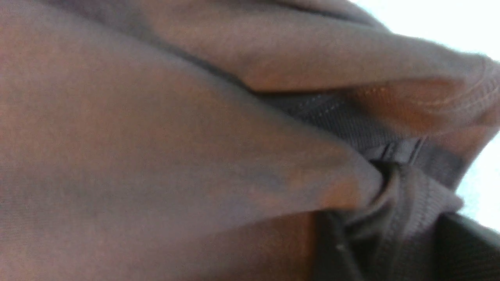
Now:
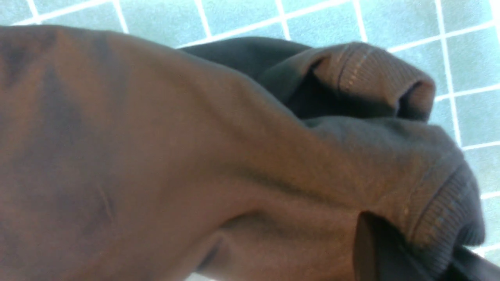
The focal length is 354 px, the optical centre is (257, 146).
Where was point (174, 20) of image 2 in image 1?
out of view
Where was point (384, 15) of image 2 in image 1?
out of view
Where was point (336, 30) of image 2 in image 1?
out of view
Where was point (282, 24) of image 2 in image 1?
out of view
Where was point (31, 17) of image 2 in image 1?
out of view
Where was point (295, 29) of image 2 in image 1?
out of view
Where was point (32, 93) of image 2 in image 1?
out of view
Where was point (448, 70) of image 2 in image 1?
out of view
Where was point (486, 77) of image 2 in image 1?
out of view
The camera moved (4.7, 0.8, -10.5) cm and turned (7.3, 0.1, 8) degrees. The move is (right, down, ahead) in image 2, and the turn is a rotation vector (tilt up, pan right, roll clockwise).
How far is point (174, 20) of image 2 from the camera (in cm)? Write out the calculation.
Same point in image 1: out of view, so can't triangulate
Depth: about 20.9 cm
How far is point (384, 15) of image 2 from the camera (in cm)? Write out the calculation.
Same point in image 1: out of view, so can't triangulate
Depth: about 21.9 cm
